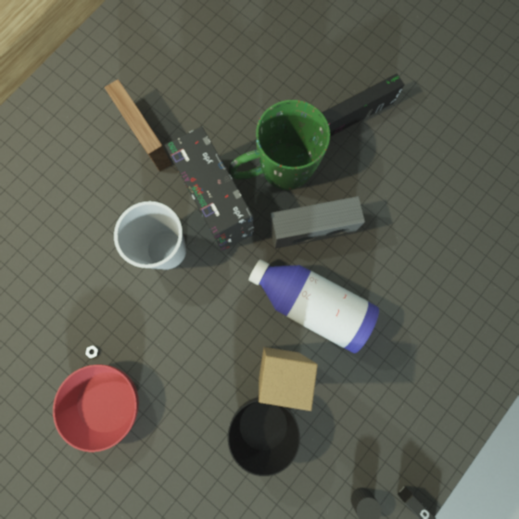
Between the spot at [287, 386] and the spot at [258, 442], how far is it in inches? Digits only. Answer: 7.5
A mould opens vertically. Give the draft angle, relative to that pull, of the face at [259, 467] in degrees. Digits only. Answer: 4
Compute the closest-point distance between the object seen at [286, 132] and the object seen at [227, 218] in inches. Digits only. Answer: 0.2
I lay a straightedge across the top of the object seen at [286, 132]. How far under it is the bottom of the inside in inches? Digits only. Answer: 3.8
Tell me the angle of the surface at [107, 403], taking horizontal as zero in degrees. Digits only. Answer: 0
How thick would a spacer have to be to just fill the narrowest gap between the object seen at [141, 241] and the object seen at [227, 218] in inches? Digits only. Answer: 1.0
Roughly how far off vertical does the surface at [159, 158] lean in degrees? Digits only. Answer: 0
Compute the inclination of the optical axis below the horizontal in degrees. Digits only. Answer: 81
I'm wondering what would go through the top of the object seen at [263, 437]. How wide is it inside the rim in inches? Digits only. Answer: 3.1
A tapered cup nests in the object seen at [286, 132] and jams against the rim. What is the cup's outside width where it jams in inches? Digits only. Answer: 3.2
